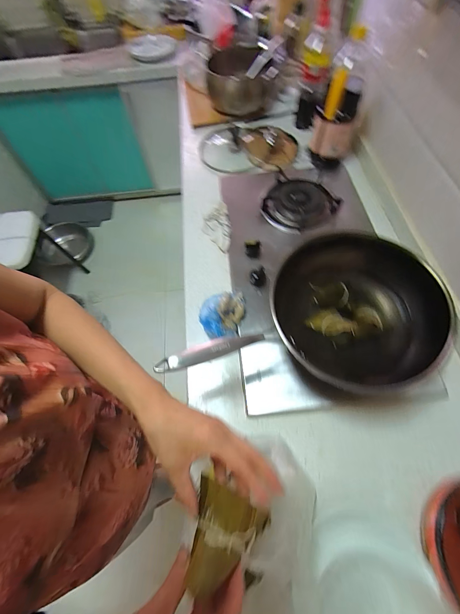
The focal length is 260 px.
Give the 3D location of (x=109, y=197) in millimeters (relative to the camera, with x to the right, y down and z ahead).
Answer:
(-830, -754, 1813)

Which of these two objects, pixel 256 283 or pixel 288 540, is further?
pixel 256 283

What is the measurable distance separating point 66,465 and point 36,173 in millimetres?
2055

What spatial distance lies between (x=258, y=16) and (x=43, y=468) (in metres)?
1.745

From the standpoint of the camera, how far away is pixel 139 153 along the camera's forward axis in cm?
162.1

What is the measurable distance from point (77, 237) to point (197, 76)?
1196mm

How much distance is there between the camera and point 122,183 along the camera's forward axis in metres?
1.793

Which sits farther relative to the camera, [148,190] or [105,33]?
[148,190]

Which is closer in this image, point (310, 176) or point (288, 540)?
point (288, 540)

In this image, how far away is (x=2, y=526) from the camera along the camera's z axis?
0.654ft

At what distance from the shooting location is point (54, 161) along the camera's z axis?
5.488 ft

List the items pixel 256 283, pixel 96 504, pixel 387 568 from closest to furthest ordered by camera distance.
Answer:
pixel 96 504, pixel 387 568, pixel 256 283

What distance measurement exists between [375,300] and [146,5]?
1.698 m

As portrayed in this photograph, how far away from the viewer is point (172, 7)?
4.143 ft

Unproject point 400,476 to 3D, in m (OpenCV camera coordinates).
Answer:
(0.295, 0.294, 0.456)

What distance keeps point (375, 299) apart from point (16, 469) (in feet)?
1.958

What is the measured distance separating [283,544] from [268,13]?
6.281 feet

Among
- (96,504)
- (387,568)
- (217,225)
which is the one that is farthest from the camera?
(217,225)

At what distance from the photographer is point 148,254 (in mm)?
1831

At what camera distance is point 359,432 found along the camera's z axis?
499 mm

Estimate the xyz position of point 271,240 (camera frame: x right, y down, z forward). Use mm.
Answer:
(112, -180, 709)

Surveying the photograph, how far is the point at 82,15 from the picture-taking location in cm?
118.3

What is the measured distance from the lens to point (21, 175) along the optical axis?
1.439 meters
